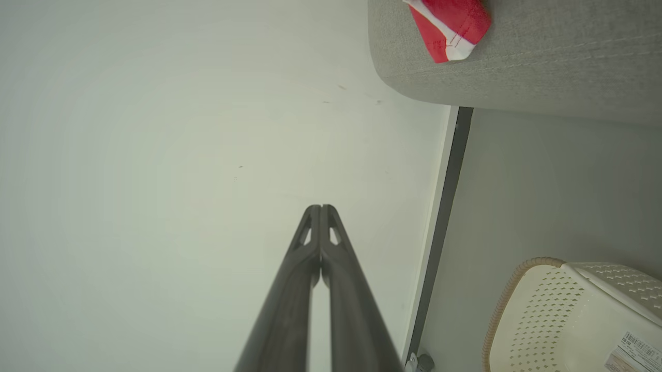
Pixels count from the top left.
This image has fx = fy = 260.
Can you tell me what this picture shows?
A gripper with its jaws together points toward a large plain white surface, with a gray padded piece of furniture holding a red and white item and a cream basket off to the right.
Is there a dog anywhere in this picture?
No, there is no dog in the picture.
Find the distance between the seat @ (542, 67) and the camera. Round it.
15 cm
Distance of pixel (274, 213) from the lens? Round it.
69 cm
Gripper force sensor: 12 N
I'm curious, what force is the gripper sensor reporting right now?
The gripper force sensor reads 12 N.
How far away does the point @ (450, 26) sit from the point where this was shot? Round it.
18 cm
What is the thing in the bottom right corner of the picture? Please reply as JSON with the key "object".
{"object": "cream plastic basket with holes"}
